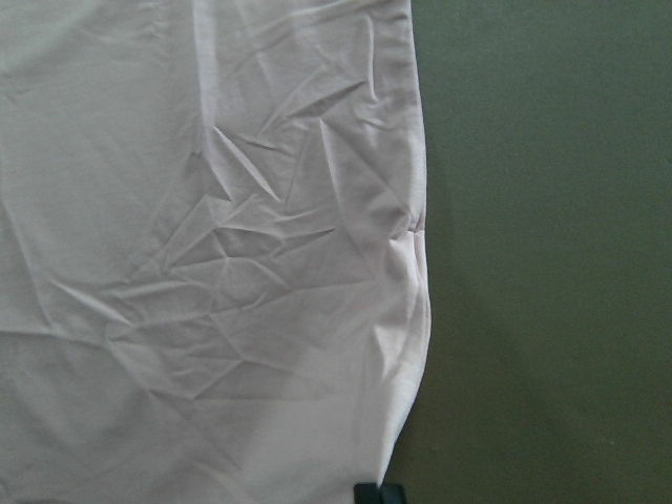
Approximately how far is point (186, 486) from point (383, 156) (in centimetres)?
18.5

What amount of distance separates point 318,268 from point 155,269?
8.4 centimetres

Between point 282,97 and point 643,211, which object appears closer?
point 643,211

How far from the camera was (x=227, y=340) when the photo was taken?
0.779 ft

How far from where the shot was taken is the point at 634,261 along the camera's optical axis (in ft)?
0.703

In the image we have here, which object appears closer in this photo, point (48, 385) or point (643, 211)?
point (643, 211)

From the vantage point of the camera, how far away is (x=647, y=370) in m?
0.209

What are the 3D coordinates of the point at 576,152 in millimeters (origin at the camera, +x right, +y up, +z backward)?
(110, 45, -223)

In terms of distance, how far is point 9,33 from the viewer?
0.901ft

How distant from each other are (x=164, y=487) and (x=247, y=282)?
10.7 cm

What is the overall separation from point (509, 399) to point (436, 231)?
0.269ft

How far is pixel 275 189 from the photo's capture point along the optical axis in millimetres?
242

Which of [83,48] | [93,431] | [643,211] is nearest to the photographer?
[643,211]

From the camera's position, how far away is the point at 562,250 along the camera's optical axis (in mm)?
219

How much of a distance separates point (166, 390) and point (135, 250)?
7.2 cm

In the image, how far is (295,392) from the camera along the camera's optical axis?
9.06 inches

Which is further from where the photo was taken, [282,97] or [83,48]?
[83,48]

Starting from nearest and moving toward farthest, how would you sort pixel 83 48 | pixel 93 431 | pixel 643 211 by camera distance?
1. pixel 643 211
2. pixel 93 431
3. pixel 83 48

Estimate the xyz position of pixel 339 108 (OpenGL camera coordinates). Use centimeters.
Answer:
(0.1, 7.0, -24.1)

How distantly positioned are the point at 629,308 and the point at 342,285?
0.418 ft

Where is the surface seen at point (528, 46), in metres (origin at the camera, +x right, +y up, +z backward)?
(0.091, 0.097, -0.231)

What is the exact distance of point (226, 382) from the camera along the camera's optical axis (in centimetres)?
23.5

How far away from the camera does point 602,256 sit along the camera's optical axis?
217 millimetres
